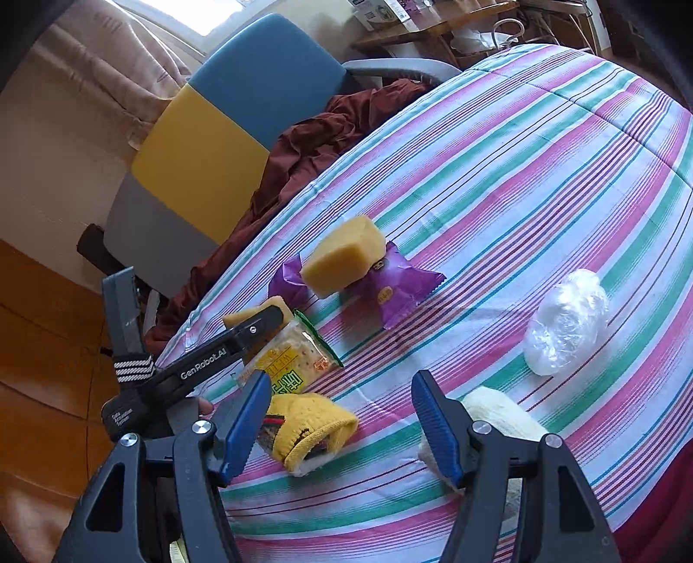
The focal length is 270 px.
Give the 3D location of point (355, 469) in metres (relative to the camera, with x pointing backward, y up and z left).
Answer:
(-0.172, -0.126, -0.011)

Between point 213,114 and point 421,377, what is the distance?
35.96 inches

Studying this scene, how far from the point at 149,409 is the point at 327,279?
164 millimetres

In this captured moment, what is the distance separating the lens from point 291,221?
1.164 ft

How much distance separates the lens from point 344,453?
0.184 m

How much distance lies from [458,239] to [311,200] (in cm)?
22.1

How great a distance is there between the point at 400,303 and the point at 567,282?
0.116m

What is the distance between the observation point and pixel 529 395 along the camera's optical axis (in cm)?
12.5

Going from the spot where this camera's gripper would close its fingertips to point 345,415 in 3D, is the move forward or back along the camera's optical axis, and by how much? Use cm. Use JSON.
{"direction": "forward", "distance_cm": 5.4}

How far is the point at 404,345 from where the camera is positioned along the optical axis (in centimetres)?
19.4

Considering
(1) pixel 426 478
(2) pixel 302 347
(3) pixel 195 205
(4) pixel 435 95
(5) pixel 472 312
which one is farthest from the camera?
(3) pixel 195 205

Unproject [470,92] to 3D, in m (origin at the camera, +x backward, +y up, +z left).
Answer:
(-0.246, 0.285, -0.177)

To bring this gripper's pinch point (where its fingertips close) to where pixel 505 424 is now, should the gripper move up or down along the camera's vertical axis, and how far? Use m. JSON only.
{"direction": "down", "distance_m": 0.021}

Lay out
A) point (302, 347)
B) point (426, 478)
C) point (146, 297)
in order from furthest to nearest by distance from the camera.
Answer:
point (146, 297) > point (302, 347) > point (426, 478)

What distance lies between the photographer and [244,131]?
0.672 metres

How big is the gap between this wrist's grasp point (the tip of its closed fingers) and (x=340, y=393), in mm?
89

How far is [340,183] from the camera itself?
12.72 inches

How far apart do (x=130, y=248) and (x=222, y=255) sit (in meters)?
0.774

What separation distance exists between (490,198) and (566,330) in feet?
0.447

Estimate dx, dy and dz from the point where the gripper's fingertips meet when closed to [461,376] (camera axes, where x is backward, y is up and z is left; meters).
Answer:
(-0.029, -0.013, -0.079)

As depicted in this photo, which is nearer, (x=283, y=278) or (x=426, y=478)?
(x=426, y=478)

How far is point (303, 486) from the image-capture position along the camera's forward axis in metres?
0.188

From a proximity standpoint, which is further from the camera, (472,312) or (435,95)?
(435,95)

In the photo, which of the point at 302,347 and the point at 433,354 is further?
the point at 302,347

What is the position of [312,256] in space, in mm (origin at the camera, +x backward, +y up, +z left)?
(-220, 38, 24)

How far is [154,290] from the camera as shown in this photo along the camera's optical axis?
0.966m

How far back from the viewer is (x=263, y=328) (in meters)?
0.209
